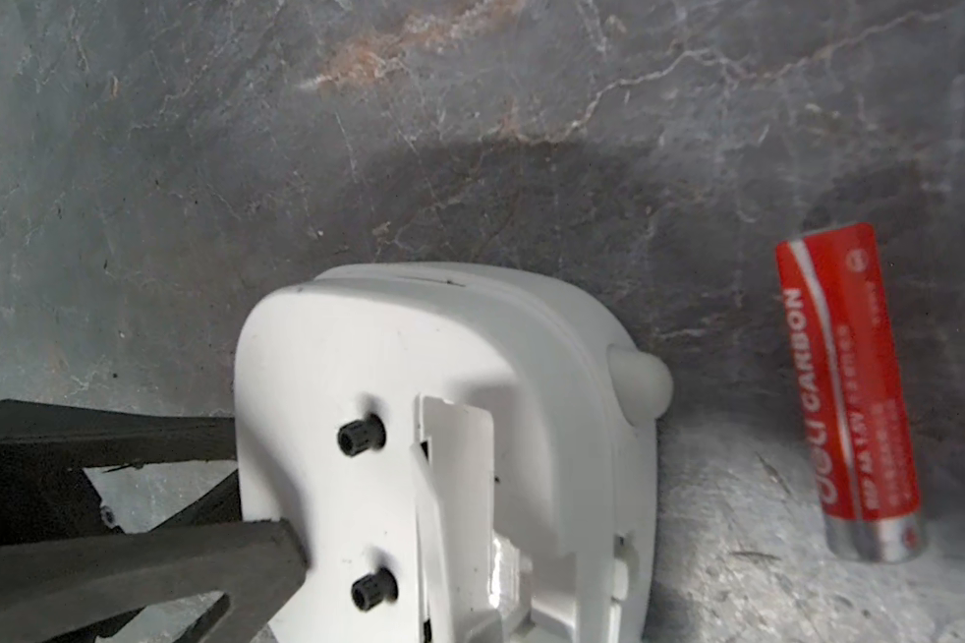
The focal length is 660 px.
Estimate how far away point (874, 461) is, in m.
0.098
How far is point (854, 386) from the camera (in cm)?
9.8
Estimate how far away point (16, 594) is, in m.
0.123
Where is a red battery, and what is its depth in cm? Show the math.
Position in the image: (828, 271)
Opposite edges: (821, 232), (880, 562)
Span in the image = sqrt((880 - 821)^2 + (562 - 232)^2) = 335 px
True span ≈ 4.7 cm
Distance = focal length * true span / span in the image = 660 * 4.7 / 335 = 9.3 cm
